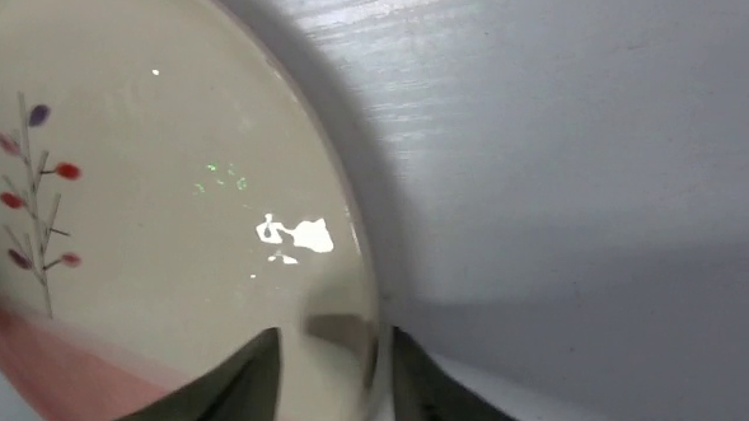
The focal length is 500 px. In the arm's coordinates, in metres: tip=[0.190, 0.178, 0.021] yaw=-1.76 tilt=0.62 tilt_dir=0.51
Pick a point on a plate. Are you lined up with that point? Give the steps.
Plate: pixel (151, 195)
Going straight down, the gripper lands at: (346, 331)
Error right in the picture ≈ -0.069 m
Error up in the picture ≈ 0.037 m
Picture right, in the arm's axes = (cos(yaw), sin(yaw)) = (cos(-1.76), sin(-1.76)) = (-0.188, -0.982)
Picture up, in the arm's axes = (-sin(yaw), cos(yaw)) = (0.982, -0.188)
Move = error right · picture right + error up · picture up = -0.069 · (-0.188, -0.982) + 0.037 · (0.982, -0.188) = (0.049, 0.061) m
Target = tip + move = (0.190, 0.178) + (0.049, 0.061) = (0.239, 0.239) m
Distance to move = √(0.049² + 0.061²) = 0.078 m
Lined up (within 0.02 m)? 0.078 ≥ 0.02, so no
